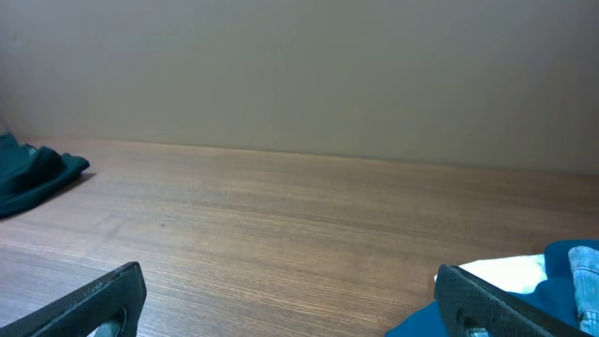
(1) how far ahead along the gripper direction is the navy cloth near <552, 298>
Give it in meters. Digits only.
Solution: 0.126
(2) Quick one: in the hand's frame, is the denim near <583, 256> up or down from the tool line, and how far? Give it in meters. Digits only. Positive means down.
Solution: 0.132
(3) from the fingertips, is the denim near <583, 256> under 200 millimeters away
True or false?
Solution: False
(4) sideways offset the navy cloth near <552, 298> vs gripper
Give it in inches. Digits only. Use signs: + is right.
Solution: 9.0
